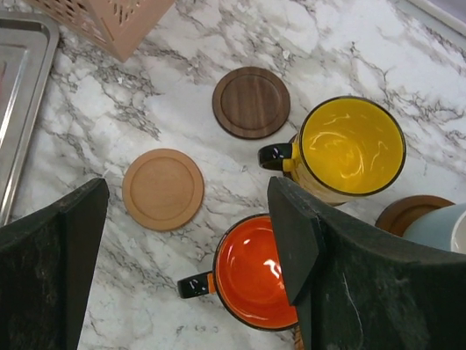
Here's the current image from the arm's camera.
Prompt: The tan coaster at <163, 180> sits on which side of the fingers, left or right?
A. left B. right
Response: A

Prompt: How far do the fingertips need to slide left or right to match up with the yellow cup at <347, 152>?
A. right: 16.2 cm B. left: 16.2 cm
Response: A

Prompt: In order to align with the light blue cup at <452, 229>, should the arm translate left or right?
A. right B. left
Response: A

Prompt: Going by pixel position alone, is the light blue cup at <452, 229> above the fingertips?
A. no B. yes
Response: A

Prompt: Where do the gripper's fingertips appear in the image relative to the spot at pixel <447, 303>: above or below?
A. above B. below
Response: A

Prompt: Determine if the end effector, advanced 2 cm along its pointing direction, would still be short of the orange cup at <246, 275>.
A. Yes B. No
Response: A

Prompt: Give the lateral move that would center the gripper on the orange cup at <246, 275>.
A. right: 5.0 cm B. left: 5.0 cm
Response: A

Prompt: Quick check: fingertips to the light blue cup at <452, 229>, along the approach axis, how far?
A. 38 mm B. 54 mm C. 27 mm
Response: C

